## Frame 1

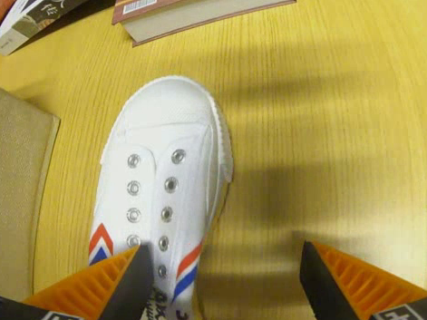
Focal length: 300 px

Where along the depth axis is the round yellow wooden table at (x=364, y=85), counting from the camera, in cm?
19.5 cm

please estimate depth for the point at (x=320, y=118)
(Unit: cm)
20.0 cm

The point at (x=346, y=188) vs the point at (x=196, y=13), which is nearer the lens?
the point at (x=346, y=188)

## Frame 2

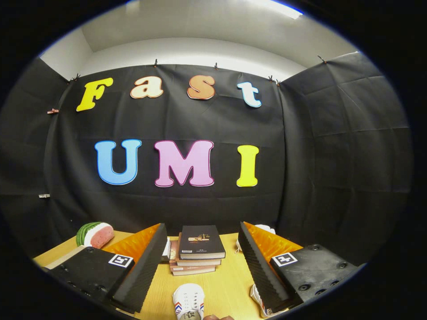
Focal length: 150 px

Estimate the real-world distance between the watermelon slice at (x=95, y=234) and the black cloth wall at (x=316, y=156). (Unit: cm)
143.8 cm

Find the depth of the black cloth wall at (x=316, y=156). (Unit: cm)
87.4 cm

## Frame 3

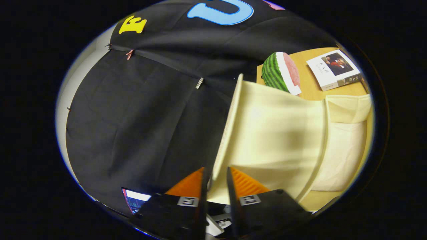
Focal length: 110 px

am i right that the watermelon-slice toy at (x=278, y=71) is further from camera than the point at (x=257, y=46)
nope

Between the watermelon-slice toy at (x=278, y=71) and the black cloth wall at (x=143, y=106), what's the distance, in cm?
80.5 cm

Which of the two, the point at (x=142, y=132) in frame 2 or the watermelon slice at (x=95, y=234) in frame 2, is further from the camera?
the point at (x=142, y=132) in frame 2

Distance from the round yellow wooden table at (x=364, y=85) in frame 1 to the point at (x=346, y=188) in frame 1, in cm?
9.0 cm

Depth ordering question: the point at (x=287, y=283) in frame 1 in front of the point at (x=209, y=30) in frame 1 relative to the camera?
yep

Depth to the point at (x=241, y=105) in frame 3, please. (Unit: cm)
16.2 cm

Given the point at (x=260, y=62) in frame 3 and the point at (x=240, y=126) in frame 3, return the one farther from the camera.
the point at (x=260, y=62) in frame 3

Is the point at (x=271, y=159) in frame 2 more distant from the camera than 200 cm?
nope

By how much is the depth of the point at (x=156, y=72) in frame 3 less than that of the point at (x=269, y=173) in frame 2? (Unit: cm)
34.7 cm

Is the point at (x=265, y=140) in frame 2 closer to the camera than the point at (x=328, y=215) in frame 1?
nope

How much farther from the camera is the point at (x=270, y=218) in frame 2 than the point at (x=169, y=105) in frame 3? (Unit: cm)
29.7 cm

